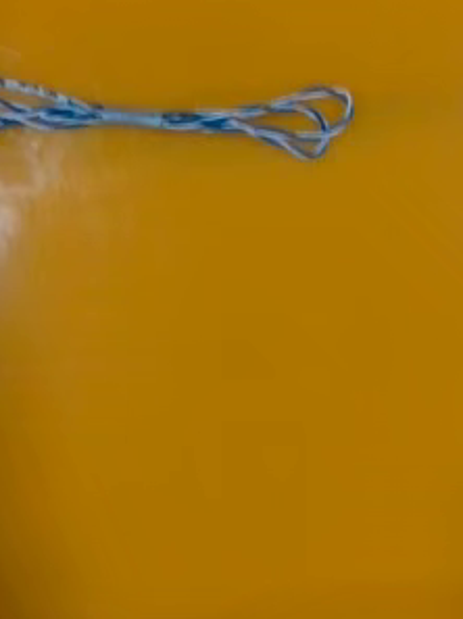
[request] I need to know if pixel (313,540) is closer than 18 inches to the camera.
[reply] yes
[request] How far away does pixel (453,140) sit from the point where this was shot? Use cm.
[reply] That's 25.6 centimetres.
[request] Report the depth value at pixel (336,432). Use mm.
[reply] It's about 265 millimetres away.
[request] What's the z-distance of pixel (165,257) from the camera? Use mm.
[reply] The camera is 266 millimetres from pixel (165,257).
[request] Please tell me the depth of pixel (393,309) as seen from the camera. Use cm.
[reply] About 26.1 centimetres.
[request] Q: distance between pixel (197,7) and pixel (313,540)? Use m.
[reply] Best guess: 0.175 metres.
